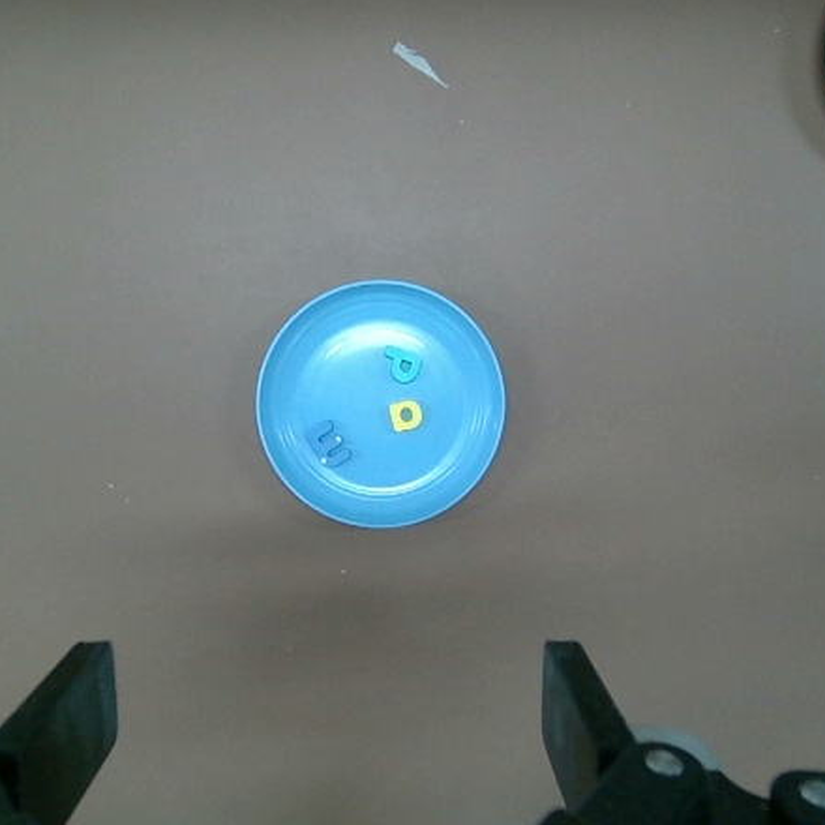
lateral and vertical TCP move to the blue plate at column 381, row 383 (meters; use signs: + is right and down) = 0.013, -0.024
the blue plate at column 381, row 383 depth estimate (meters) = 0.597
